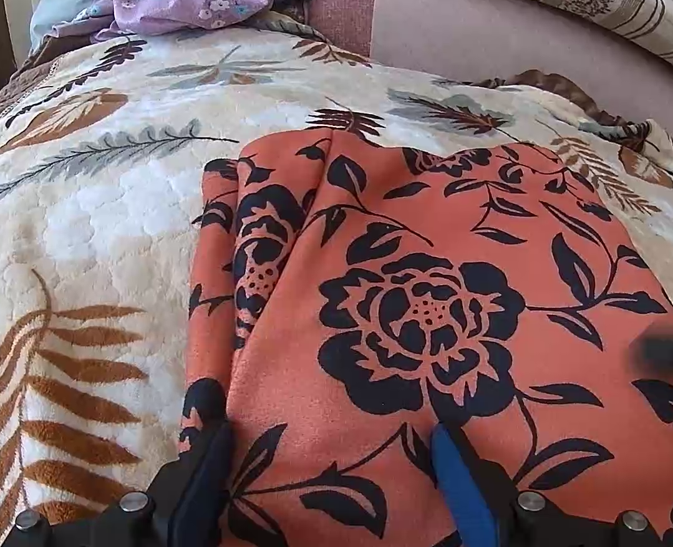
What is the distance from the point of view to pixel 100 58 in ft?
1.375

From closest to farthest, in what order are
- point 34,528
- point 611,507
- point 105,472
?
1. point 34,528
2. point 611,507
3. point 105,472

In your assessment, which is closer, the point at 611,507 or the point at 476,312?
the point at 611,507

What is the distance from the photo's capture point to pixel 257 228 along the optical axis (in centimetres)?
14.6

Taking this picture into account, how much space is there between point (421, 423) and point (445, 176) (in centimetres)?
13.6

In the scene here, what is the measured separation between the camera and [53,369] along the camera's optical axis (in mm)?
127

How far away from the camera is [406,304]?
133mm

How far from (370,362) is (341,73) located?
1.345 ft

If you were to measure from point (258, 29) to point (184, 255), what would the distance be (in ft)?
1.479

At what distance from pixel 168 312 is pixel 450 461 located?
0.137 metres

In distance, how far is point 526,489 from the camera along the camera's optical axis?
0.299ft

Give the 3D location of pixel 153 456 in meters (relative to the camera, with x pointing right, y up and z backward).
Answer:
(-0.068, -0.066, -0.118)

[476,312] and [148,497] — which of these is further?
[476,312]

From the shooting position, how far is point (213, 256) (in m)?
0.146

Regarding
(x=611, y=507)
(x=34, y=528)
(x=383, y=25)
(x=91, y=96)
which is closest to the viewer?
(x=34, y=528)

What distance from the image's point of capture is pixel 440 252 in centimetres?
15.2

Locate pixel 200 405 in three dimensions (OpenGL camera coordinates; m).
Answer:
(-0.042, -0.040, -0.107)

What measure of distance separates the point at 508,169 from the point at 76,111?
0.410 meters

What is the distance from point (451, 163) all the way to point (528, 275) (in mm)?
89

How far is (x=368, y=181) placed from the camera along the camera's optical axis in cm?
17.5

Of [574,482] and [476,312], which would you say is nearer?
[574,482]

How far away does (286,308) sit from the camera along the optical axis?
0.125 m

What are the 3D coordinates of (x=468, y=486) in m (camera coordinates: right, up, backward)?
(0.032, -0.049, -0.077)
